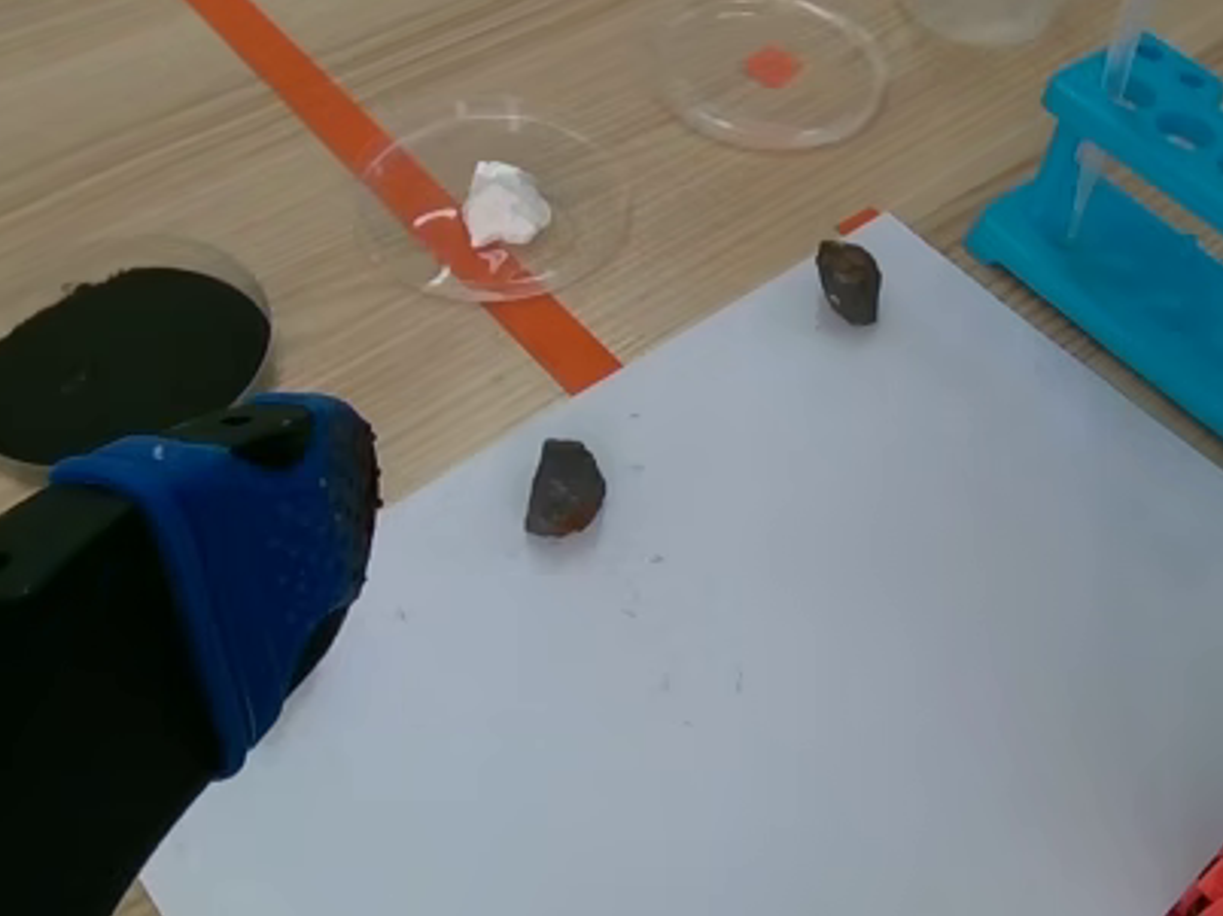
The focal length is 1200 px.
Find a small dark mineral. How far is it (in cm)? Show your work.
Location: (570, 488)
Endpoints: (558, 536), (577, 444)
Span in pixels = √((577 − 558)² + (536 − 444)²) = 94 px
True span ≈ 2.6 cm
Distance = focal length × true span ÷ span in pixels = 1200 × 2.6 ÷ 94 = 33.2 cm
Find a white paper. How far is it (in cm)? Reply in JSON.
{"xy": [731, 823], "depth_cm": 28.5}
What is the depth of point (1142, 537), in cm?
34.8
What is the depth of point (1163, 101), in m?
0.355
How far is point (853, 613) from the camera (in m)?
0.323
